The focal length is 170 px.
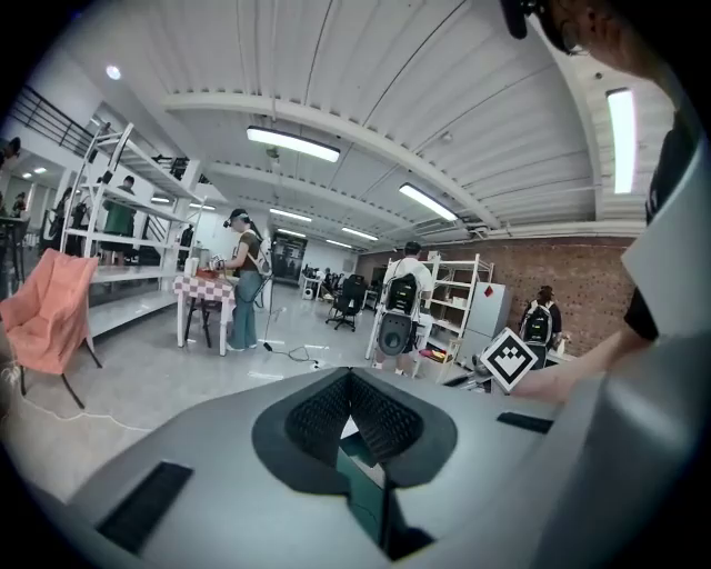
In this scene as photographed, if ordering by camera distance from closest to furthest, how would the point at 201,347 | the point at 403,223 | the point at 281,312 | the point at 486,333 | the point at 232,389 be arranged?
the point at 232,389, the point at 201,347, the point at 486,333, the point at 281,312, the point at 403,223

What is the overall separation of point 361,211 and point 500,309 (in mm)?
3737

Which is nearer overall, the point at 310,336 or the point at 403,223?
the point at 310,336

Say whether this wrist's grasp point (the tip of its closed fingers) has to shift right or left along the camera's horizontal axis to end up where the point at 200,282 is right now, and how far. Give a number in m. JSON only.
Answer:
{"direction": "left", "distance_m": 1.481}

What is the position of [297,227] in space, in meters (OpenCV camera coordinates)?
(-1.644, -1.739, 4.844)

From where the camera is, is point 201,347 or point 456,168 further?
point 456,168

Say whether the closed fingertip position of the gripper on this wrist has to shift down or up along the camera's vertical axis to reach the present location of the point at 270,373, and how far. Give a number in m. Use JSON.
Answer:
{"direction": "down", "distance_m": 0.847}

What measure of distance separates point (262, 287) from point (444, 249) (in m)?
4.291

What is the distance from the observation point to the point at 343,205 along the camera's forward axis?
3.638 meters

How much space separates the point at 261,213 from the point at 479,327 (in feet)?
19.888

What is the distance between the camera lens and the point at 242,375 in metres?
1.310

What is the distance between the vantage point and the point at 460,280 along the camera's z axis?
11.335 feet

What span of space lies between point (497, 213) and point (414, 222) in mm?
1935

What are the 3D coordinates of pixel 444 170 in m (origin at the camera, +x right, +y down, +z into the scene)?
(1.357, -1.645, 1.965)

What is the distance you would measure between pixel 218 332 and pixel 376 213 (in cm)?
388.3

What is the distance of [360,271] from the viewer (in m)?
5.363

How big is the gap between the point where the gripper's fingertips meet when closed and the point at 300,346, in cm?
240.6

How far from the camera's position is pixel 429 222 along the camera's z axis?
3657mm

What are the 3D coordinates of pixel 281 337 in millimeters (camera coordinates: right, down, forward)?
(-1054, 810, 2378)

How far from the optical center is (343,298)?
3.390m

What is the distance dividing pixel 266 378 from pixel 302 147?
8.486 ft

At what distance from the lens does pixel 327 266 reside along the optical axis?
5.074 metres

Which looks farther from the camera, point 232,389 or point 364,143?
point 364,143

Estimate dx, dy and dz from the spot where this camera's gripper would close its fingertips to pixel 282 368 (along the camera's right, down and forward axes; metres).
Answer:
(-0.743, 0.857, 1.513)

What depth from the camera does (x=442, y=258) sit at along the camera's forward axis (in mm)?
3625

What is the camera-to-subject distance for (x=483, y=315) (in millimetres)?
2285

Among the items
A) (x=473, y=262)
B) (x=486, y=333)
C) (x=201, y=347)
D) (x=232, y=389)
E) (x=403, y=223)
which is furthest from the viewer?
(x=403, y=223)
